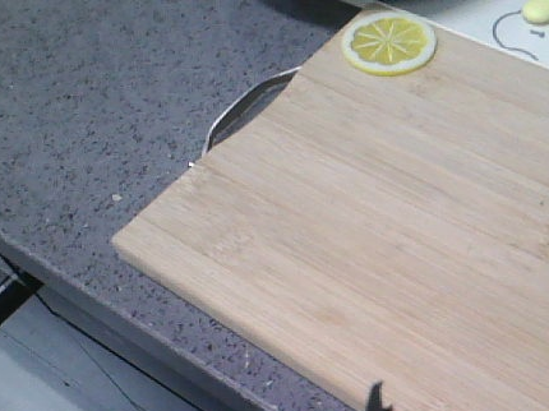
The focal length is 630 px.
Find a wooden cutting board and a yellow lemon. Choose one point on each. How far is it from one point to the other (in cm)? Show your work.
Wooden cutting board: at (480, 232), depth ≈ 31.6 cm
Yellow lemon: at (384, 44), depth ≈ 39.0 cm
Difference in the image plane ≈ 13.1 cm
Depth difference = 39.0 − 31.6 = 7.4 cm
Straight-line distance = √(difference in the image plane² + depth difference²) = √(13.1² + 7.4²) = 15.0 cm
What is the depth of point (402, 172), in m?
0.34
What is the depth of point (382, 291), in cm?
29.9
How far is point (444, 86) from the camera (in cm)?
37.4
